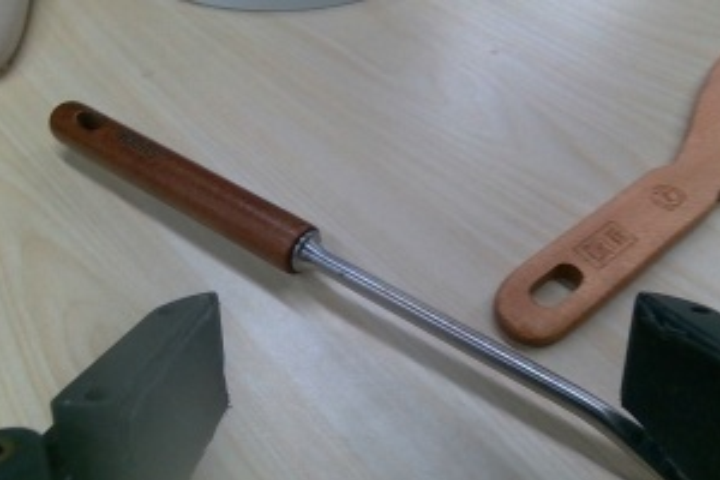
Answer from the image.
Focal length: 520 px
[request] How wide do my fingers need to spread to hold the brown handle at pixel <202, 195>?
[A] 1.7 cm [B] 2.9 cm
[reply] A
[request] What's the distance from my viewpoint to the brown handle at pixel <202, 195>?
[A] 17.2 cm [B] 29.9 cm
[reply] A
